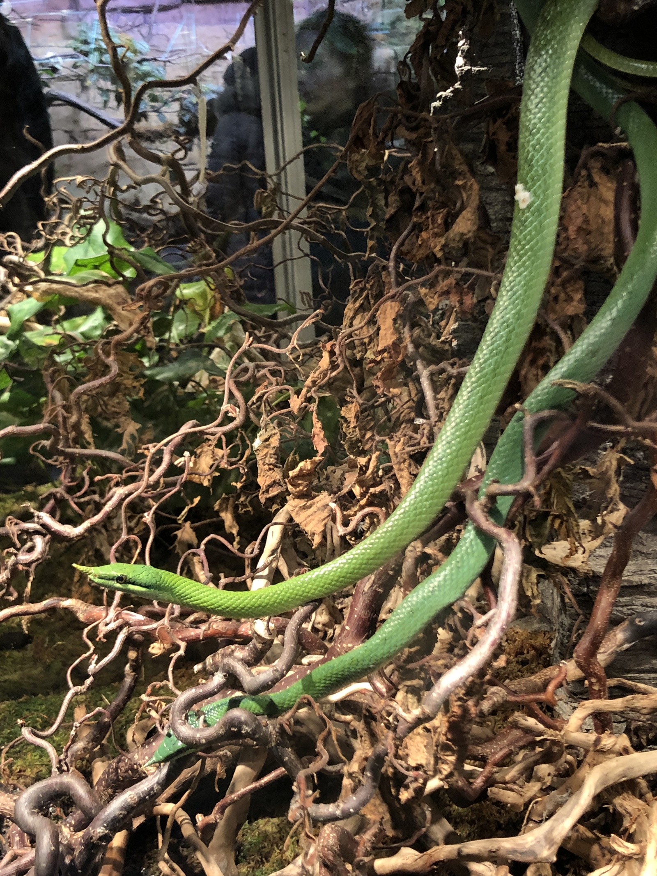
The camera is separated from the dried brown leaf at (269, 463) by 41.0 centimetres.
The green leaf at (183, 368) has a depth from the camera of 54.4 centimetres.
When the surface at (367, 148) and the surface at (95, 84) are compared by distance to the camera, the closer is the surface at (367, 148).
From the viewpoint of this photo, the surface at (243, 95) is 64.2 centimetres away.
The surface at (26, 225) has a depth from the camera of 65.7 centimetres.
